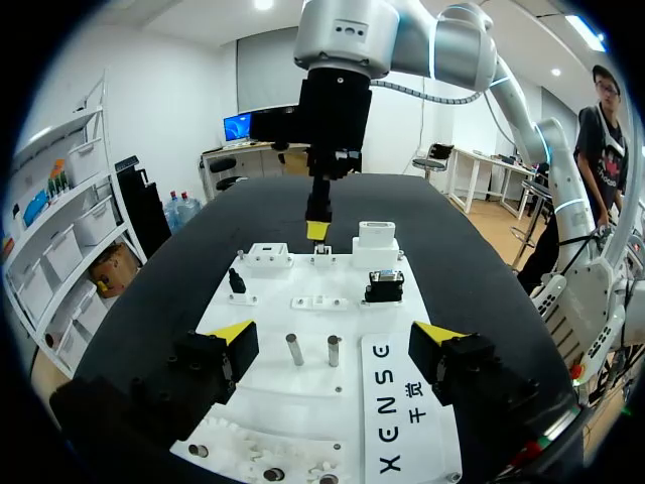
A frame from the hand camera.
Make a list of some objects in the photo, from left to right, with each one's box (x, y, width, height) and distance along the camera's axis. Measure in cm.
1. black stool: [210, 157, 36, 35]; 188.6 cm
2. computer monitor: [224, 113, 27, 28]; 248.1 cm
3. white rectangular connector: [242, 243, 51, 25]; 27.3 cm
4. metal peg: [286, 334, 18, 32]; 13.8 cm
5. metal peg: [328, 335, 11, 32]; 13.8 cm
6. white rectangular connector: [359, 221, 36, 27]; 25.8 cm
7. black stool: [412, 143, 42, 37]; 178.4 cm

